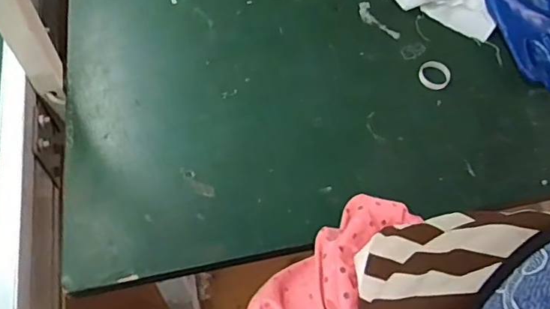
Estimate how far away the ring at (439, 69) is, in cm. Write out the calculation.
Endpoints: (417, 76), (451, 76)
Physical size ≈ 4.3 cm
Size in pixels = 451 − 417 = 34 px
Focal length ≈ 500 px
Distance from the camera = focal length × physical size ÷ size in pixels = 500 × 4.3 ÷ 34 = 63.2 cm
